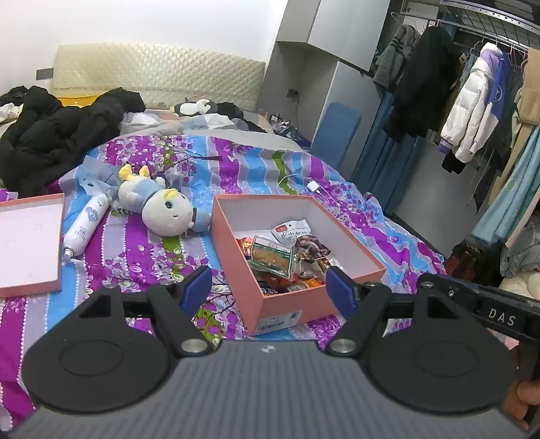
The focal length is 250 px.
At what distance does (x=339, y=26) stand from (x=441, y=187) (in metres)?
1.707

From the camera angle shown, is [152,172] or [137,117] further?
[137,117]

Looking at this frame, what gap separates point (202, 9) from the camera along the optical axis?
1.524 m

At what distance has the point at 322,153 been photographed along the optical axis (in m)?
2.096

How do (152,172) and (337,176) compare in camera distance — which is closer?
(152,172)

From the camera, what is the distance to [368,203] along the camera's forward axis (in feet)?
3.416

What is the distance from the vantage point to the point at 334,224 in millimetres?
676

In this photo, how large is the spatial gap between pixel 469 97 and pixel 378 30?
1.396 meters

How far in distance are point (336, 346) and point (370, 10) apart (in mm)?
2531

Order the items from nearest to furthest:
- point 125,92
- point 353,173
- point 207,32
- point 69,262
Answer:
point 69,262 → point 125,92 → point 207,32 → point 353,173

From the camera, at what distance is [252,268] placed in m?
0.517

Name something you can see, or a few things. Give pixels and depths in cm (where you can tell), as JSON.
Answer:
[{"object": "green-edged packet", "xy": [271, 258], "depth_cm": 54.8}, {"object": "box lid", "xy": [30, 243]}, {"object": "white tube", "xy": [85, 226], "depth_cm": 47.8}, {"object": "open pink box", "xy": [351, 236], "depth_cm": 61.8}, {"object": "plush doll", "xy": [161, 209], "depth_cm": 56.1}, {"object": "white packet", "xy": [292, 231], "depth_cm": 73.5}]

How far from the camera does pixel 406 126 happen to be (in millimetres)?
1460

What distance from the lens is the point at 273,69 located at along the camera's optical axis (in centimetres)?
207.0

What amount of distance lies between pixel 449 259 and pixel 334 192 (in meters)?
1.161

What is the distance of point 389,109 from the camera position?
2229 mm

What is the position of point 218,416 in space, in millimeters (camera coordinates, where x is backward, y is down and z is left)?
(-37, 40, 10)

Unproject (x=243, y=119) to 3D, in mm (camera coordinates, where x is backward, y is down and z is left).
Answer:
(-1777, -689, 197)
